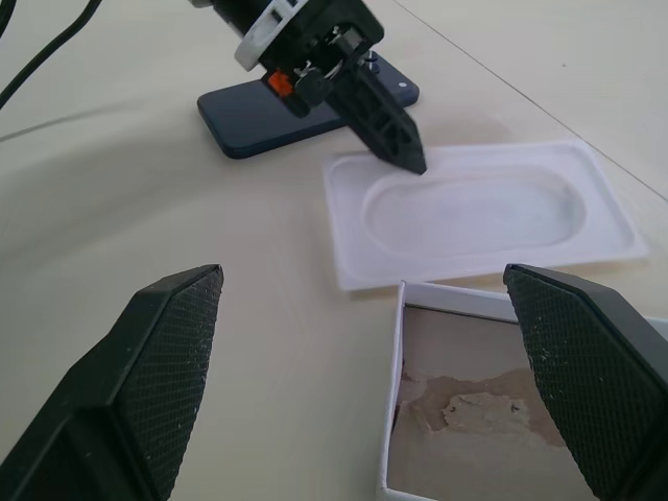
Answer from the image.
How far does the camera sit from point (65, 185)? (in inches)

Approx. 10.6 inches

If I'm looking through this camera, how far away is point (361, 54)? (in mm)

Approx. 226 millimeters

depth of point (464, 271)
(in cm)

Approx. 22.3 centimeters

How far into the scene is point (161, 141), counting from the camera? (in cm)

Approx. 30.0 centimeters

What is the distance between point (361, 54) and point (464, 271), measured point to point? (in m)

Approx. 0.132 meters

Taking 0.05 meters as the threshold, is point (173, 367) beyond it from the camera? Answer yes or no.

Yes

